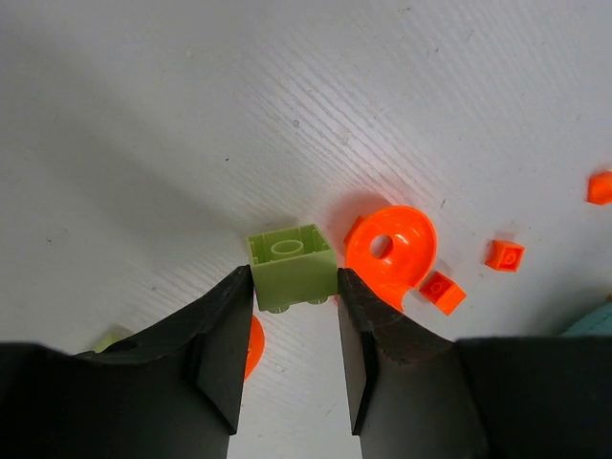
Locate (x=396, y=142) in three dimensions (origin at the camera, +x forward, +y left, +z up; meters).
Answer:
(0.177, -0.042, 0.044)

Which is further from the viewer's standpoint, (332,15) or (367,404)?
(332,15)

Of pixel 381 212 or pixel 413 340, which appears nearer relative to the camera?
pixel 413 340

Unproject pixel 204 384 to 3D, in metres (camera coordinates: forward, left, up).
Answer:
(0.078, 0.022, -0.032)

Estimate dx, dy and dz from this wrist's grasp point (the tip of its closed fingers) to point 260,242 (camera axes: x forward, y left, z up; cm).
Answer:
(0.8, 1.4, 1.3)

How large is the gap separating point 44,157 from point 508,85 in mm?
209

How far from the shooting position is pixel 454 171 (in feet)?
0.63

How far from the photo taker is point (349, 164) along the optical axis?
17.4 cm

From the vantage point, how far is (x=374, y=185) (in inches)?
7.12

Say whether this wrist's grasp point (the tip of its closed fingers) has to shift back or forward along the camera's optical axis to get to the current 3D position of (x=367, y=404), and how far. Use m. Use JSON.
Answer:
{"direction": "back", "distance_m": 0.077}

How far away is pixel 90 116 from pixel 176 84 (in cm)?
3.3

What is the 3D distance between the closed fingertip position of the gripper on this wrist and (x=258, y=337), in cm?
5.2

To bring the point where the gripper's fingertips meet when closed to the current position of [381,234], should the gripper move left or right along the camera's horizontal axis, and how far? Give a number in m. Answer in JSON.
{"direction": "right", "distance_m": 0.040}

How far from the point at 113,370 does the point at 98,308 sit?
0.14 meters

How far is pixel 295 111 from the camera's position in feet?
0.52

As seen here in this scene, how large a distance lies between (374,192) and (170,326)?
12.2 cm

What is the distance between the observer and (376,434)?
0.07 metres

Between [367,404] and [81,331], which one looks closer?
[367,404]

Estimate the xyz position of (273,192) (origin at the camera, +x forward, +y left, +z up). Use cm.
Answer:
(16.7, 1.5, 1.9)

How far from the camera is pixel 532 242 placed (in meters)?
0.23

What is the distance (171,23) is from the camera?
135 millimetres

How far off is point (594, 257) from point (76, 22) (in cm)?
30.9

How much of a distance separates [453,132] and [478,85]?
0.97 inches

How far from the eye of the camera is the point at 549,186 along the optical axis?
0.22 metres

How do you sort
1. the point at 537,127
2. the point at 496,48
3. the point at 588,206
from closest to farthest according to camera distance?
1. the point at 496,48
2. the point at 537,127
3. the point at 588,206

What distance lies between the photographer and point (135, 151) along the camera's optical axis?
14.5 centimetres

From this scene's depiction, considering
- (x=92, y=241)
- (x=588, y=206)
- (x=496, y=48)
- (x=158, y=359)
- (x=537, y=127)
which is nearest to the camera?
(x=158, y=359)
